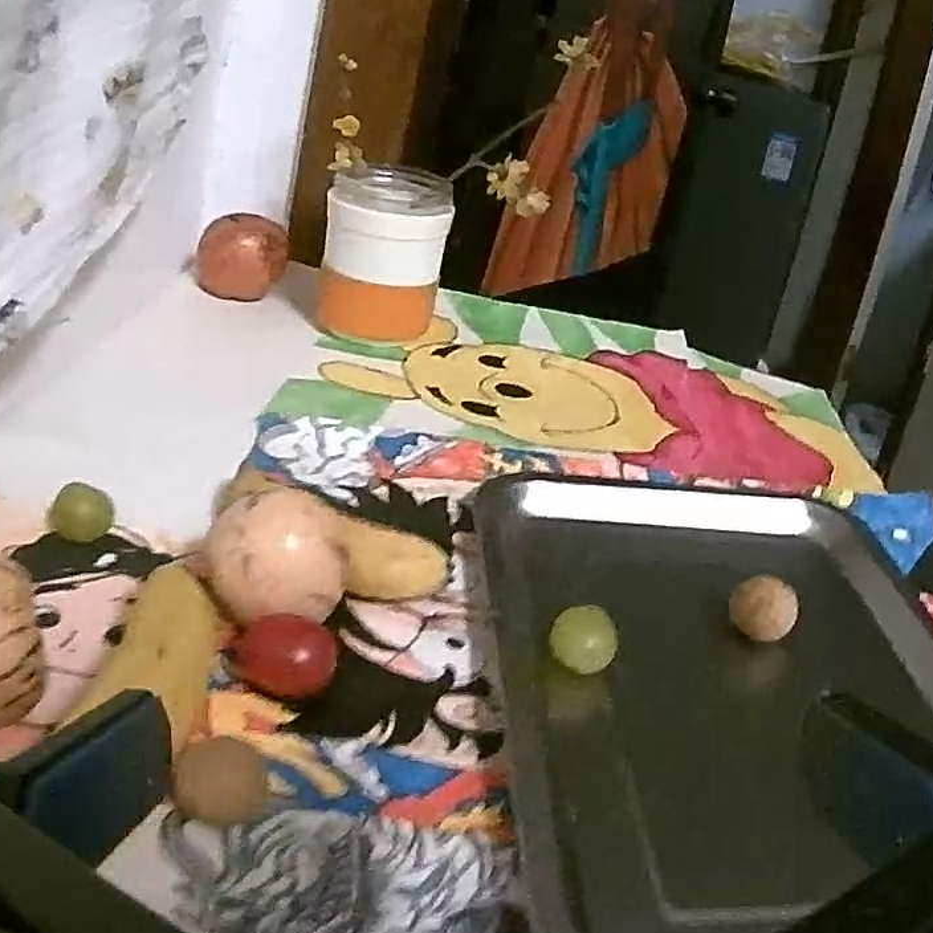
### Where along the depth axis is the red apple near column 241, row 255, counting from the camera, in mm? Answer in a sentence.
The red apple near column 241, row 255 has a depth from the camera of 653 millimeters.

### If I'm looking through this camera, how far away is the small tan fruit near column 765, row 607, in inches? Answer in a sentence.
From the lens, the small tan fruit near column 765, row 607 is about 15.7 inches away.

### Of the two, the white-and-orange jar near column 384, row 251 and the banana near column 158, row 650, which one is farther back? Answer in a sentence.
Given the white-and-orange jar near column 384, row 251 and the banana near column 158, row 650, the farther one from the lens is the white-and-orange jar.

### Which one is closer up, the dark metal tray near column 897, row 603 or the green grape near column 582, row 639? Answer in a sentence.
The dark metal tray near column 897, row 603 and the green grape near column 582, row 639 differ in depth, and the closer of them is the green grape.

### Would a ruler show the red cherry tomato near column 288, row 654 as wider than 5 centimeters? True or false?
False

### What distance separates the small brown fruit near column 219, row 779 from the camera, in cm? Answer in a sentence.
The range from the camera to the small brown fruit near column 219, row 779 is 26.0 centimeters.

